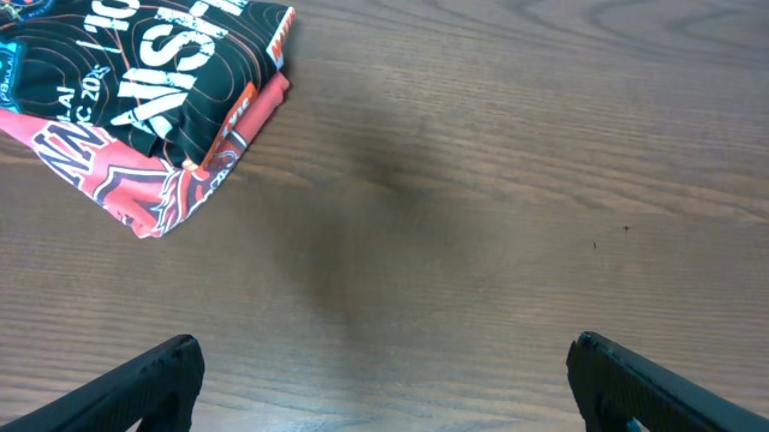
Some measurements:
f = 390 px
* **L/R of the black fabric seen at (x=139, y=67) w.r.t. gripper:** left
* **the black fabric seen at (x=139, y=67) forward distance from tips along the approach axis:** 0.226 metres
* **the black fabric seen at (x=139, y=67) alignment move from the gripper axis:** left: 0.179 metres, up: 0.046 metres
